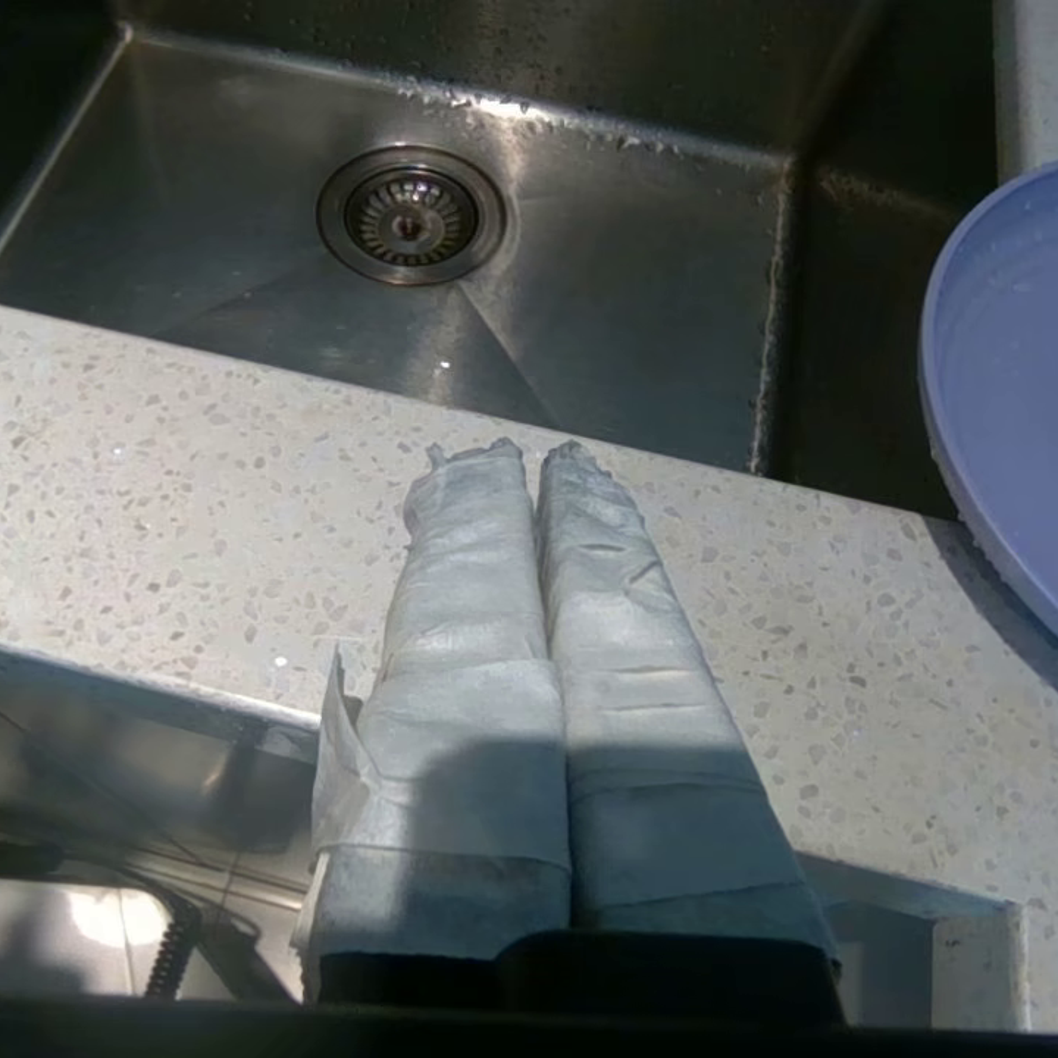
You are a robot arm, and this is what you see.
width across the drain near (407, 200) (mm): 123
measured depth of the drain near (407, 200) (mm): 640
